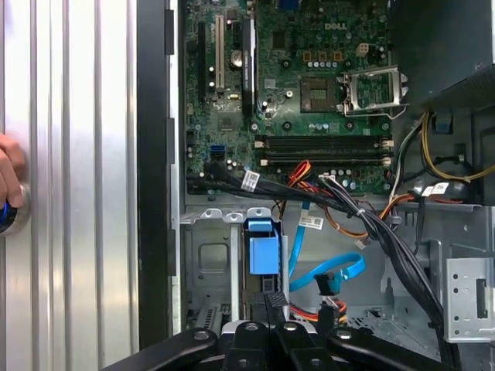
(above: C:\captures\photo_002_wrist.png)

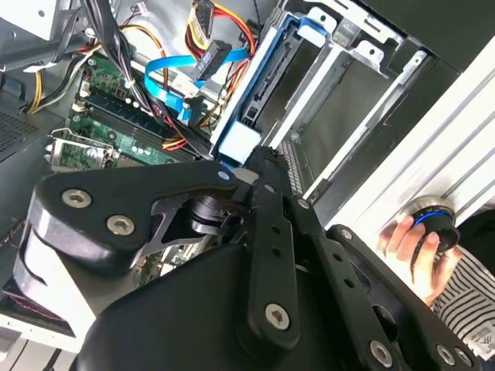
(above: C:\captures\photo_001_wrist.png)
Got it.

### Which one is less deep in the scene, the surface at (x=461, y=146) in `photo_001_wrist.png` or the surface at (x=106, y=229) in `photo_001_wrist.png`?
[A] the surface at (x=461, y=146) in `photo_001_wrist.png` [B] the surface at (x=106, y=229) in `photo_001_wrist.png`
B

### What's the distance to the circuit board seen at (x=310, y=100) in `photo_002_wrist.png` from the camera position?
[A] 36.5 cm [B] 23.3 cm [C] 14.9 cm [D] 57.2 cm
A

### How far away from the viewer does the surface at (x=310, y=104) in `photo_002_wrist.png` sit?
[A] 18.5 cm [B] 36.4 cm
B

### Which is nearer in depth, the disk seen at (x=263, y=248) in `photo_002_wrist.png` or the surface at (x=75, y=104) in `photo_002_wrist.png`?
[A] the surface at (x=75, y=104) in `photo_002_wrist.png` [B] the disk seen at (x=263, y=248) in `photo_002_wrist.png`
B

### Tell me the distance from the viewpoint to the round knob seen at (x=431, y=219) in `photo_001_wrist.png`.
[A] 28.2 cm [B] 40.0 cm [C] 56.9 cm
B

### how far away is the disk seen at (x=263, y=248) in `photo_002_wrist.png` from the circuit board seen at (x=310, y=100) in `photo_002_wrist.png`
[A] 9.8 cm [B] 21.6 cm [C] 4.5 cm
B

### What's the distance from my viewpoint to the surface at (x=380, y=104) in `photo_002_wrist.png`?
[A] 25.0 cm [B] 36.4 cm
B

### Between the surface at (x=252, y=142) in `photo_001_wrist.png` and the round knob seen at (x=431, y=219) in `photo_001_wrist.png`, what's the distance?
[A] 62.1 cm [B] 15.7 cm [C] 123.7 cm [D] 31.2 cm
D

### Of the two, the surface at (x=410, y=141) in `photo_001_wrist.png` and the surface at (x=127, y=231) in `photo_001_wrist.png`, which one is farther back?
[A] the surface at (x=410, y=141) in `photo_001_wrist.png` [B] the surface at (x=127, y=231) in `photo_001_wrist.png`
A

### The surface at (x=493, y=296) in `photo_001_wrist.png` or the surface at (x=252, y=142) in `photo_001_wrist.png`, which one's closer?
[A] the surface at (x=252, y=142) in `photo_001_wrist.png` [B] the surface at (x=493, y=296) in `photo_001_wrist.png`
A

